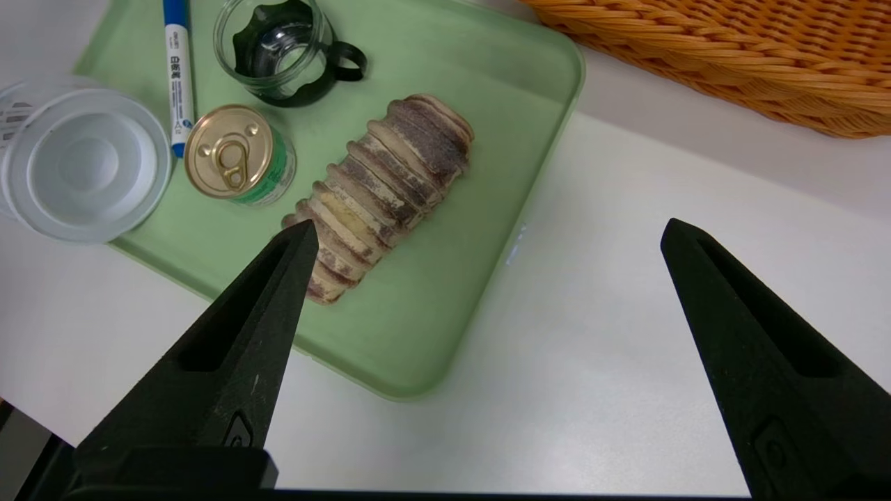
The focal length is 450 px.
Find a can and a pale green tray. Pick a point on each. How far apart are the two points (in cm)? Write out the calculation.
Can: at (239, 157), depth ≈ 30.2 cm
Pale green tray: at (447, 49), depth ≈ 32.7 cm
Gap across the image ≈ 16.2 cm
Depth gap = 32.7 - 30.2 = 2.5 cm
Straight-line distance = √(gap across the image² + depth gap²) = √(16.2² + 2.5²) = 16.4 cm
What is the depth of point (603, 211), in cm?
29.4
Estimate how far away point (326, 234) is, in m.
0.272
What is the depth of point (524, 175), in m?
0.305
